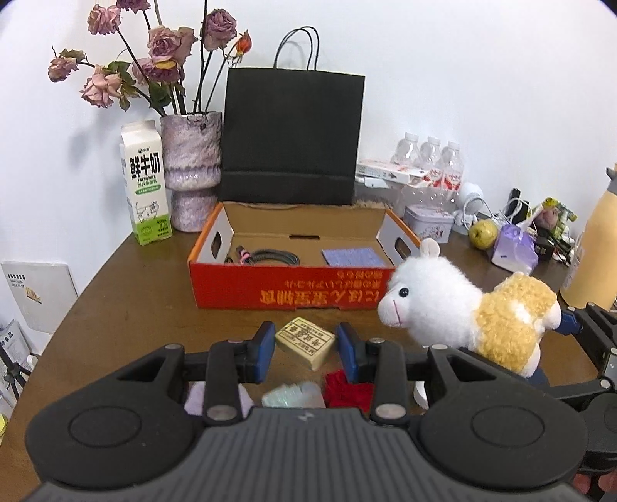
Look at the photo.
Camera-to-surface at (388,97) range in cm? Don't use digits. -> Fifty-seven centimetres.
Camera-to-surface at (327,294) range in cm? Don't use digits. -> Thirty-six centimetres.
Camera-to-surface at (376,268) range in cm? Don't use digits. -> Thirty-five centimetres.
